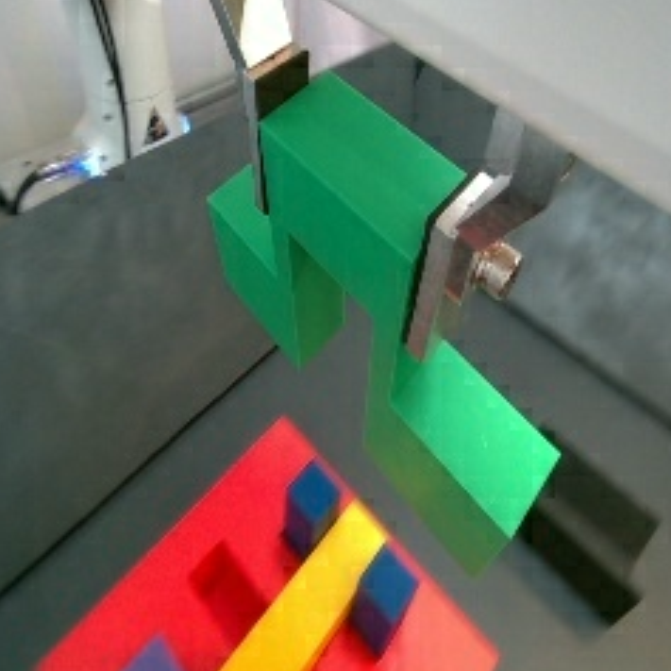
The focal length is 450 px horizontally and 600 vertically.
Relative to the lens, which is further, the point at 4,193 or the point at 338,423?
the point at 4,193

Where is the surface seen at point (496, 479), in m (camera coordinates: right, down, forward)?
(0.055, 0.037, 0.152)

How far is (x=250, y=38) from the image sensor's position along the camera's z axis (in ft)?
0.448

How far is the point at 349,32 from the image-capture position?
2.897 ft

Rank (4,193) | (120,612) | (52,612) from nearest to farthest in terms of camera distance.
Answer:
(120,612)
(52,612)
(4,193)

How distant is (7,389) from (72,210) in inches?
5.17

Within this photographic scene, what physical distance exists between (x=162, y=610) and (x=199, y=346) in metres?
0.211

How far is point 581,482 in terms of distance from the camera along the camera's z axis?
44.9cm

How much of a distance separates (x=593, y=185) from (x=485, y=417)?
0.538m

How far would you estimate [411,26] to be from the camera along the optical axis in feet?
0.248

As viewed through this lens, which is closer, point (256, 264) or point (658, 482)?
point (256, 264)

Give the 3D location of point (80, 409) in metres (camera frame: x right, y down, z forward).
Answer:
(-0.235, 0.051, 0.398)

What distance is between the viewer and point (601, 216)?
58.1cm

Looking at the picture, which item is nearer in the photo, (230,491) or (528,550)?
(230,491)

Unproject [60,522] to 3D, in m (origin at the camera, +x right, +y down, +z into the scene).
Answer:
(-0.245, 0.125, 0.383)

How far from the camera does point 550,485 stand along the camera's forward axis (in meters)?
0.463

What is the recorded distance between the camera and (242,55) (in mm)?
136

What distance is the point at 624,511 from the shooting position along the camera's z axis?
1.417 feet

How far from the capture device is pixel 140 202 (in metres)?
0.438

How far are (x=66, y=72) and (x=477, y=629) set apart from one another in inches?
32.02

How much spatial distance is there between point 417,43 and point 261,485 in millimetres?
340

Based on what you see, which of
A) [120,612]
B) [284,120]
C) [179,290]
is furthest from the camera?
[179,290]

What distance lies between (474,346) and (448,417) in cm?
43.6
